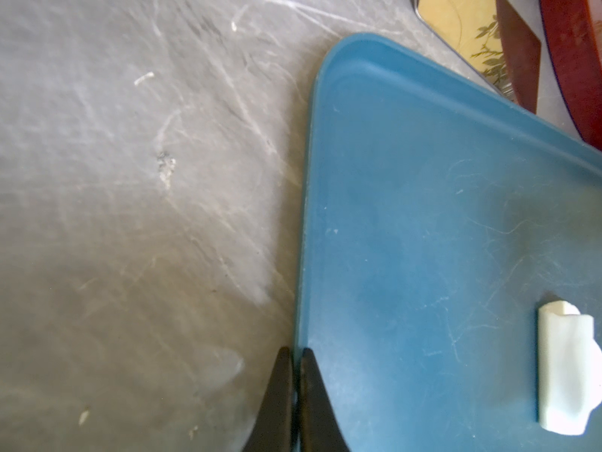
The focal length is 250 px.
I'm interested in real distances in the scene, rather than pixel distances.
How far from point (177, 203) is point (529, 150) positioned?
22.5cm

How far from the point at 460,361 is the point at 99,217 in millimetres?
170

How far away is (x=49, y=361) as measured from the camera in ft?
0.224

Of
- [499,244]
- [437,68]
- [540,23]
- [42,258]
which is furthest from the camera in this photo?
[540,23]

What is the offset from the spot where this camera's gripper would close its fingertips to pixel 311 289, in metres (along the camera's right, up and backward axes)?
(0.008, 0.024, -0.007)

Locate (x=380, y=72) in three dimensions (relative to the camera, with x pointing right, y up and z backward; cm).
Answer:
(3.9, 7.2, -12.5)

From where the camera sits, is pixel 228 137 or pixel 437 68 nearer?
pixel 228 137

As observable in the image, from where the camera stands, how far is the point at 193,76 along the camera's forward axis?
88 millimetres

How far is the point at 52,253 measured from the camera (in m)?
0.069

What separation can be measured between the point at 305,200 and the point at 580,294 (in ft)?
0.771

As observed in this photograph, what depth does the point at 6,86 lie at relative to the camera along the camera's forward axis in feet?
0.215

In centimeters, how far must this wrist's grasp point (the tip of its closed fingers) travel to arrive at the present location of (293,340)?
0.7

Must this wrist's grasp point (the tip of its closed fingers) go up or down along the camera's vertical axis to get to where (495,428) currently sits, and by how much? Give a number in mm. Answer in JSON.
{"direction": "down", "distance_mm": 54}

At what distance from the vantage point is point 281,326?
9.9 centimetres

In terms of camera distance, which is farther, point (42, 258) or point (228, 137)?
point (228, 137)

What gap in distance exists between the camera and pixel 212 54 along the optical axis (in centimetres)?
9.1

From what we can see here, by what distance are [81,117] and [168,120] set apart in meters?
0.024

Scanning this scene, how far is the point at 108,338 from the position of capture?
74 mm

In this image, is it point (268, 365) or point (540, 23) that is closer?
point (268, 365)

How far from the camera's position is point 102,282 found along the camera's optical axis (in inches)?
2.92

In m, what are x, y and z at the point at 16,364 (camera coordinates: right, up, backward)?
(-0.076, -0.035, -0.065)

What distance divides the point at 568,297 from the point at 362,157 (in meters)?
0.194

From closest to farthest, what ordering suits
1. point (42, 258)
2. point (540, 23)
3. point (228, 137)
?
point (42, 258)
point (228, 137)
point (540, 23)

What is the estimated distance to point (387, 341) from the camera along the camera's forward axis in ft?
0.384

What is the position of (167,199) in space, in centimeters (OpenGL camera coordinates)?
(-4.5, 0.9, -8.3)

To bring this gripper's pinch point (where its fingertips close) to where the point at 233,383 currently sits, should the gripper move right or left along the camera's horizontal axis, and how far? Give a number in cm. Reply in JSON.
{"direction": "left", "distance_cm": 2.0}

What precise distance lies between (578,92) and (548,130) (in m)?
0.096
